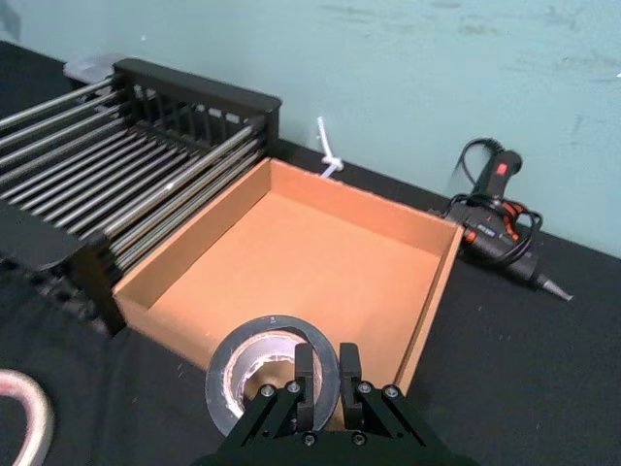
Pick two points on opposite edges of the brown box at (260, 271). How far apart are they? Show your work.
True span ~ 20.1 cm
Endpoints: (169, 239), (429, 330)
Apparent span = sqrt((429 - 169)**2 + (330 - 239)**2) = 275 px
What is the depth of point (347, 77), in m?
0.412
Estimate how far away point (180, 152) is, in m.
0.439
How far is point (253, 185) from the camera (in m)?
0.375
